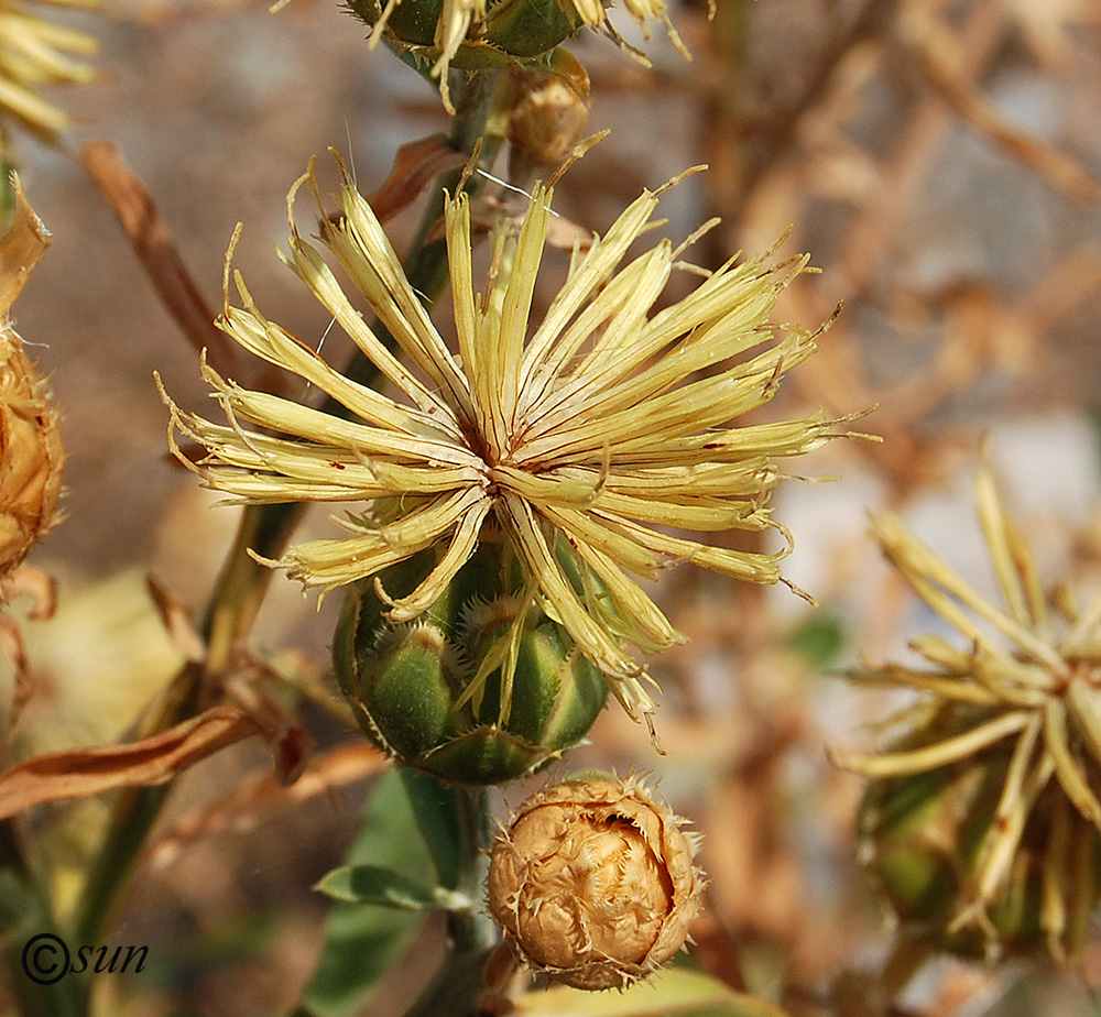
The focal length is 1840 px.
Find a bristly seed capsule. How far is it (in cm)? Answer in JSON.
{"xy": [593, 883], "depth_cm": 8.7}
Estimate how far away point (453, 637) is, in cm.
9.2
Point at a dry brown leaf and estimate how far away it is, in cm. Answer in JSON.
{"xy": [268, 798], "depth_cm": 12.4}
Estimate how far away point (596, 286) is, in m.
0.093
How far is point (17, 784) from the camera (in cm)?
9.6
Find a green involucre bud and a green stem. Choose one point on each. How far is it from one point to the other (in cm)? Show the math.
Green involucre bud: at (465, 673), depth ≈ 9.2 cm
Green stem: at (272, 539), depth ≈ 10.2 cm
Difference in the image plane ≈ 1.3 cm
Depth difference = 10.2 - 9.2 = 1.0 cm
Total distance = √(difference in the image plane² + depth difference²) = √(1.3² + 1.0²) = 1.6 cm
